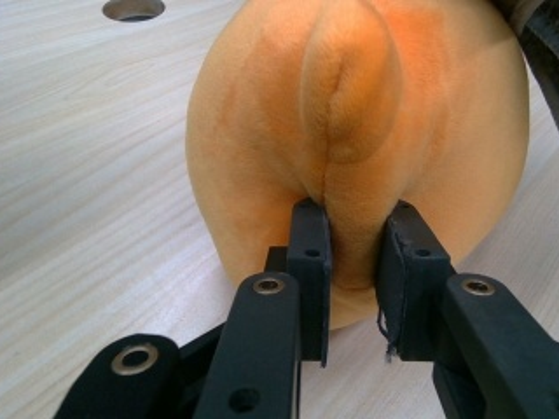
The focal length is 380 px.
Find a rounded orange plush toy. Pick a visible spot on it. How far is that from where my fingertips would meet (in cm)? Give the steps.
Where the fingertips would meet: pixel (350, 234), depth ~ 11.4 cm
Rounded orange plush toy: pixel (360, 102), depth ~ 7.7 cm
Ahead = object depth - fingertip depth = 7.7 - 11.4 = -3.7 cm
Right of the fingertips ~ -0.1 cm
Down from the fingertips ~ -2.9 cm
Distance = sqrt(ahead**2 + right**2 + down**2) = sqrt((-3.7)**2 + (-0.1)**2 + (-2.9)**2) = 4.7 cm
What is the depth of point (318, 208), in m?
0.095
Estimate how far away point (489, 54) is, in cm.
9.6
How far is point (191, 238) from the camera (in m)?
0.182
